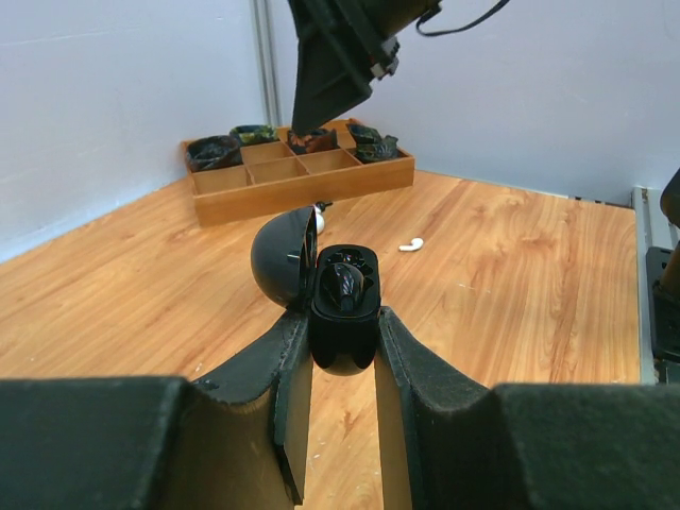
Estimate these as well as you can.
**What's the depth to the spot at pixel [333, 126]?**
85.6 cm, roughly.

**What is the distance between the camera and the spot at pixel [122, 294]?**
Roughly 46.7 cm.

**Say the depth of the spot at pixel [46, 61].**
54.0 cm or so.

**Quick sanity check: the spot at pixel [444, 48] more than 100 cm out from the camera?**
no

